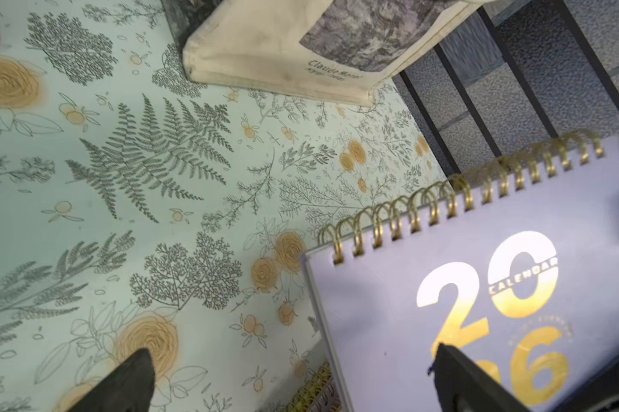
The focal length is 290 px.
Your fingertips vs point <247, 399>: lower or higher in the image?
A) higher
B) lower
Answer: A) higher
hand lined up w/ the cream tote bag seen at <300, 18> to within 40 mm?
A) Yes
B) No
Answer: B) No
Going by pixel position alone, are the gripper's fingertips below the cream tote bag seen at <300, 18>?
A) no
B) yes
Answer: B) yes
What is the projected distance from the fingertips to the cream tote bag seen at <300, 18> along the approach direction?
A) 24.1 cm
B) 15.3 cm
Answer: A) 24.1 cm
